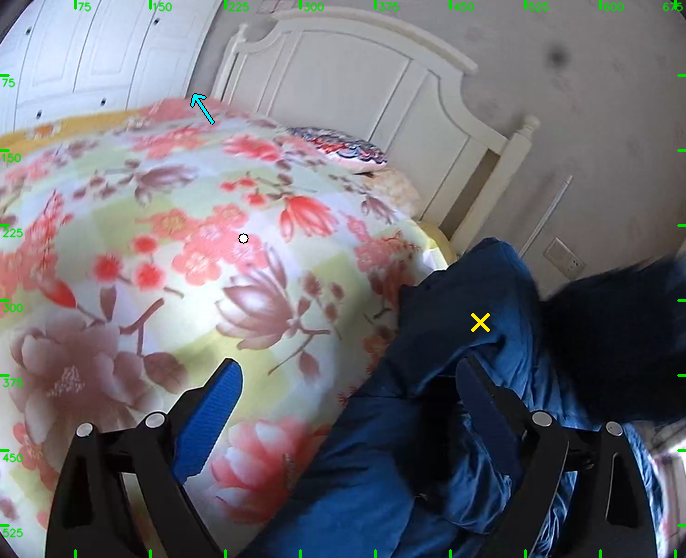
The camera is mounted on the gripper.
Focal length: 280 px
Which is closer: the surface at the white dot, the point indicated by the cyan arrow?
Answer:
the surface at the white dot
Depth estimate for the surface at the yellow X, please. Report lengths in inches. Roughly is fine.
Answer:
6 inches
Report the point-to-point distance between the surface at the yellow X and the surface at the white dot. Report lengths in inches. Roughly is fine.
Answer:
6 inches
